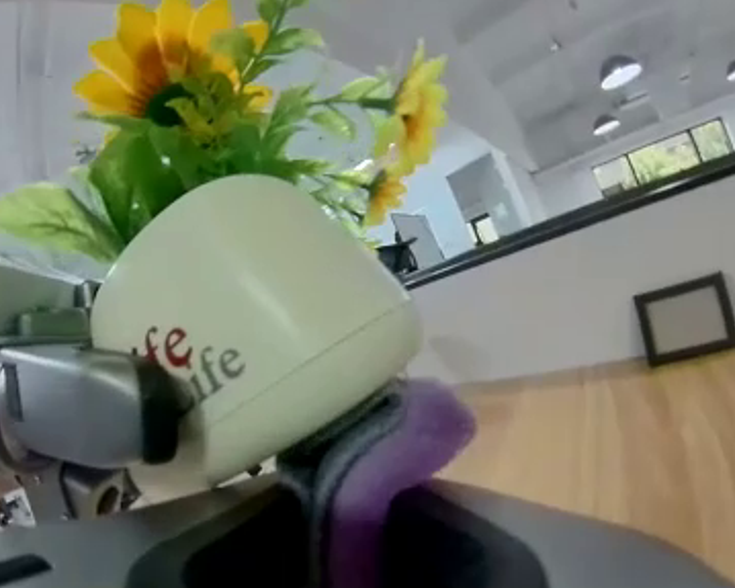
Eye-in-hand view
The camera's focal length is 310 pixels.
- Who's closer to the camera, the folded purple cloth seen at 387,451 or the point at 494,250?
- the folded purple cloth seen at 387,451
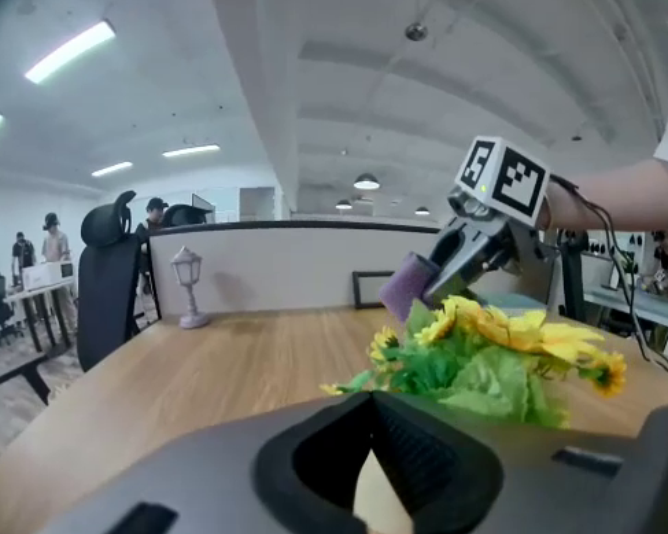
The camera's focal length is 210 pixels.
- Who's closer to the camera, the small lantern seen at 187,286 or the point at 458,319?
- the point at 458,319
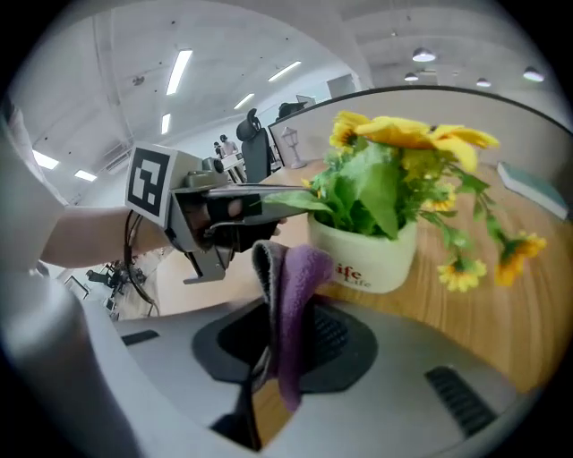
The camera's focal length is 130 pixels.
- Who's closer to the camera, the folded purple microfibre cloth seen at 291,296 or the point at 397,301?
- the folded purple microfibre cloth seen at 291,296
